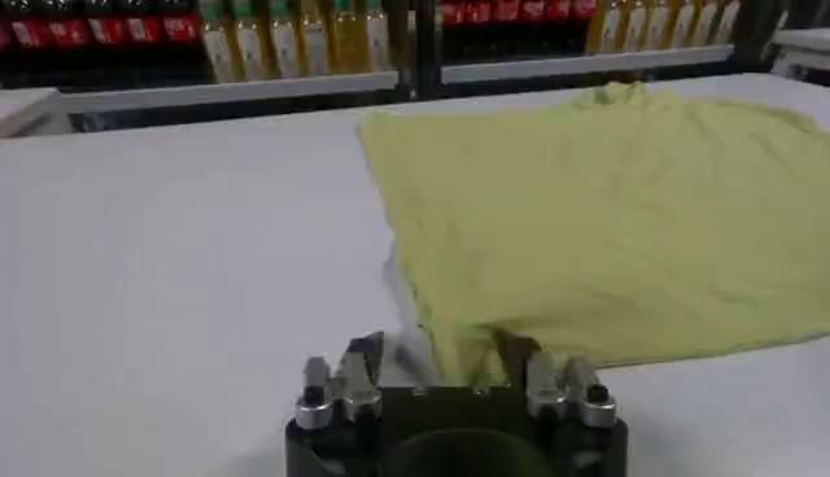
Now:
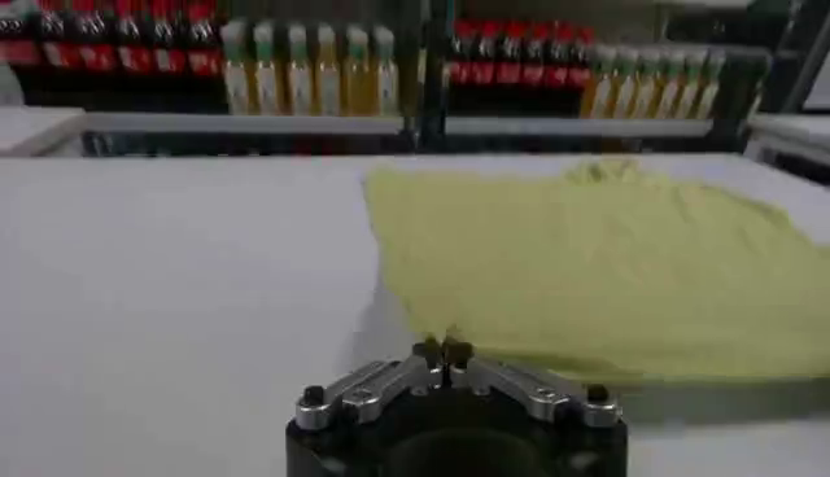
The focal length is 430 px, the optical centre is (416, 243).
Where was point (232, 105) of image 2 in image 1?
[216, 73]
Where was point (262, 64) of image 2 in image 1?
[242, 23]
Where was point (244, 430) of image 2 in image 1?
[216, 410]
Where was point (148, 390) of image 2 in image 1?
[113, 374]
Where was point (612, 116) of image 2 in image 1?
[622, 48]
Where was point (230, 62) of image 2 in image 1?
[208, 25]
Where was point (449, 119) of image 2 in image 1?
[446, 68]
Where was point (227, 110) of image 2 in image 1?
[212, 79]
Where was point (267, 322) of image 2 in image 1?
[245, 290]
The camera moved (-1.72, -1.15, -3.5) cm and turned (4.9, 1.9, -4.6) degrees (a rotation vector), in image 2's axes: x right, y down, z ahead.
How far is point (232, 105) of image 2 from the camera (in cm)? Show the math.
Match in image 1: (216, 73)
Lens distortion: small
Without the rotation = (216, 73) rotated by (-4.9, -1.9, 4.6) degrees = (218, 96)
Parallax in x = 218 - 232 = -14 px
Pixels from centre = 218 - 416 = -198 px
Depth = (focal length * move right - pixels from centre * move ahead) / parallax = (430 * (-1.72) - (-198) * (-3.5)) / (-14) = (-739.6 - 693) / (-14) = -1432.6 / (-14) = 102.3 cm
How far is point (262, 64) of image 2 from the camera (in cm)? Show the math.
Match in image 1: (242, 23)
Lens distortion: small
Without the rotation = (242, 23) rotated by (-4.9, -1.9, 4.6) degrees = (249, 52)
Parallax in x = 249 - 262 = -13 px
Pixels from centre = 249 - 416 = -167 px
Depth = (focal length * move right - pixels from centre * move ahead) / parallax = (430 * (-1.72) - (-167) * (-3.5)) / (-13) = (-739.6 - 584.5) / (-13) = -1324.1 / (-13) = 101.9 cm
